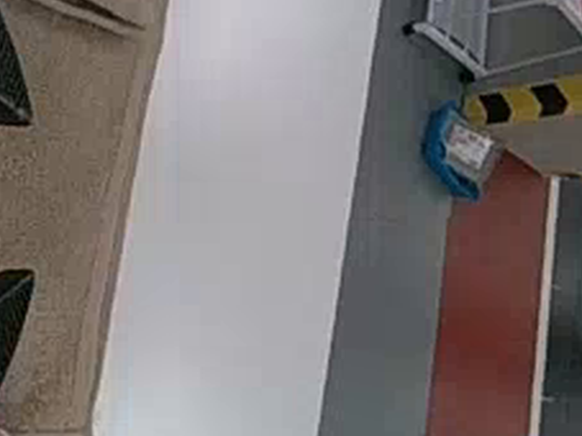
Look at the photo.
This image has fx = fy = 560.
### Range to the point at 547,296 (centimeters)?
Approx. 270.7 cm

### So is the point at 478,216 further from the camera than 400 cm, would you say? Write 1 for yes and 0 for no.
0

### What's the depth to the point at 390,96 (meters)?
Approx. 1.880 m

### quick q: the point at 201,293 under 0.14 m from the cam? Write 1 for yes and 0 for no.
0

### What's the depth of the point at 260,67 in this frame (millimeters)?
Approx. 362 mm

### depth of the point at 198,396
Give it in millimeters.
Approx. 325 mm

